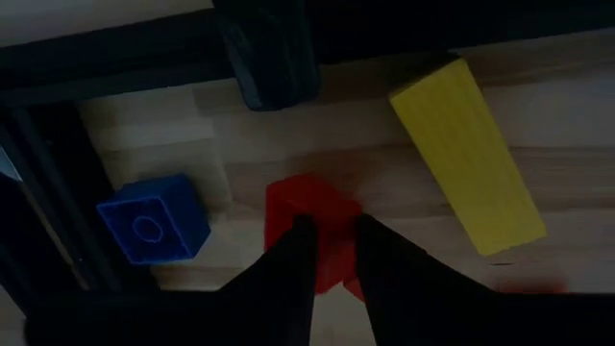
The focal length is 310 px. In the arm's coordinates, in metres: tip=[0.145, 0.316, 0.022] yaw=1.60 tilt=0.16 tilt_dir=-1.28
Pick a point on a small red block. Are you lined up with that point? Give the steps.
Small red block: at (332, 204)
Going straight down, the gripper lands at: (339, 223)
Error right in the picture ≈ -0.004 m
Error up in the picture ≈ 0.003 m
Picture right, in the arm's axes = (cos(yaw), sin(yaw)) = (cos(1.60), sin(1.60)) = (-0.029, 1.000)
Picture up, in the arm's axes = (-sin(yaw), cos(yaw)) = (-1.000, -0.029)
Move = error right × picture right + error up × picture up = -0.004 × (-0.029, 1.000) + 0.003 × (-1.000, -0.029) = (-0.003, -0.004) m
Target = tip + move = (0.145, 0.316) + (-0.003, -0.004) = (0.142, 0.312) m
Distance to move = √((-0.003)² + (-0.004)²) = 0.005 m
Lined up (within 0.02 m)? 0.005 < 0.02, so yes
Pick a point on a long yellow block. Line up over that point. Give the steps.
Long yellow block: at (467, 153)
Going straight down, the gripper lands at: (339, 223)
Error right in the picture ≈ 0.040 m
Error up in the picture ≈ 0.028 m
Picture right, in the arm's axes = (cos(yaw), sin(yaw)) = (cos(1.60), sin(1.60)) = (-0.029, 1.000)
Picture up, in the arm's axes = (-sin(yaw), cos(yaw)) = (-1.000, -0.029)
Move = error right × picture right + error up × picture up = 0.040 × (-0.029, 1.000) + 0.028 × (-1.000, -0.029) = (-0.029, 0.039) m
Target = tip + move = (0.145, 0.316) + (-0.029, 0.039) = (0.116, 0.355) m
Distance to move = √((-0.029)² + 0.039²) = 0.049 m
Already lined up (within 0.02 m)? 0.049 ≥ 0.02, so no
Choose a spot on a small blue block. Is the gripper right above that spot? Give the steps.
Small blue block: at (152, 229)
Going straight down, the gripper lands at: (339, 223)
Error right in the picture ≈ -0.077 m
Error up in the picture ≈ -0.011 m
Picture right, in the arm's axes = (cos(yaw), sin(yaw)) = (cos(1.60), sin(1.60)) = (-0.029, 1.000)
Picture up, in the arm's axes = (-sin(yaw), cos(yaw)) = (-1.000, -0.029)
Move = error right × picture right + error up × picture up = -0.077 × (-0.029, 1.000) + (-0.011) × (-1.000, -0.029) = (0.013, -0.077) m
Target = tip + move = (0.145, 0.316) + (0.013, -0.077) = (0.158, 0.239) m
Distance to move = √(0.013² + (-0.077)²) = 0.078 m
Lined up (within 0.02 m)? 0.078 ≥ 0.02, so no
